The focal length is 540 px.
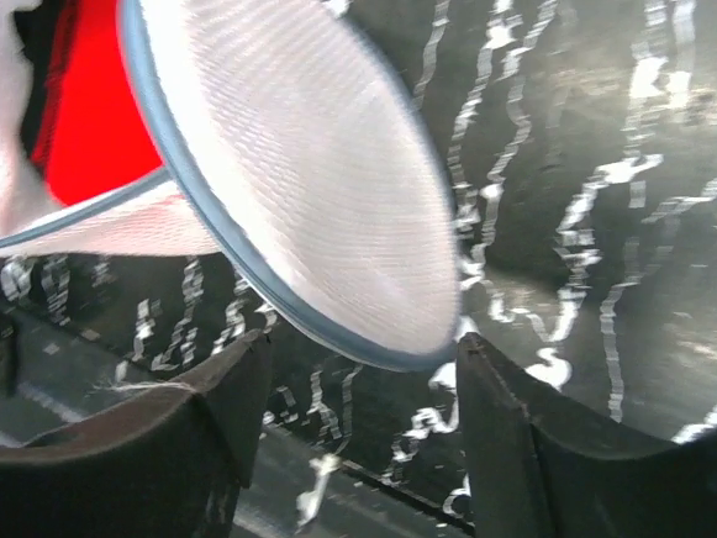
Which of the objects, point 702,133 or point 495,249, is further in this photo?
point 495,249

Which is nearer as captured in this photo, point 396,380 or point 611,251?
point 611,251

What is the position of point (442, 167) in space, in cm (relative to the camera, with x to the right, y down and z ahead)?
(4.2, -5.0, 26.2)

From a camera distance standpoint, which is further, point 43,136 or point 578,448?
point 43,136

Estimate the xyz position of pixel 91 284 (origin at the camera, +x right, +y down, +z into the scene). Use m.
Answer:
(-0.189, 0.011, 0.390)

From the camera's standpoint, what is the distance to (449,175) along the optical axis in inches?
10.27

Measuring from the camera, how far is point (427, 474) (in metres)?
0.30

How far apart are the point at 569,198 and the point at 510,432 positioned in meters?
0.18

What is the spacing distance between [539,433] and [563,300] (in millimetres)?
187

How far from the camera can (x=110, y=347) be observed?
15.63 inches

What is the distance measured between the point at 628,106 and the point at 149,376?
13.36 inches

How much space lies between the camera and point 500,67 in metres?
0.24

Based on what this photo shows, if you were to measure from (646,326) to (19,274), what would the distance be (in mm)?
437

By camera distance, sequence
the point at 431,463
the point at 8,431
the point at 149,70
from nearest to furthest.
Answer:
the point at 149,70, the point at 431,463, the point at 8,431

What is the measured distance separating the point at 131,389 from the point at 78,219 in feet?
0.68

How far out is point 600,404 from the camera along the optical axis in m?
0.25

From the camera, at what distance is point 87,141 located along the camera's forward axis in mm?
257

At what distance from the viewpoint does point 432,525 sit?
0.30 metres

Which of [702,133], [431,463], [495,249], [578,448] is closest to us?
[578,448]

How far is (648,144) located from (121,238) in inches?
9.04

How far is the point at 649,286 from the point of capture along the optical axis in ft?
0.75

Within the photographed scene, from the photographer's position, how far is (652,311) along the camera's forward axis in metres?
0.23

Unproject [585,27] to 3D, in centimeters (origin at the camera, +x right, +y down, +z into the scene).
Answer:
(9.7, -10.3, 22.3)
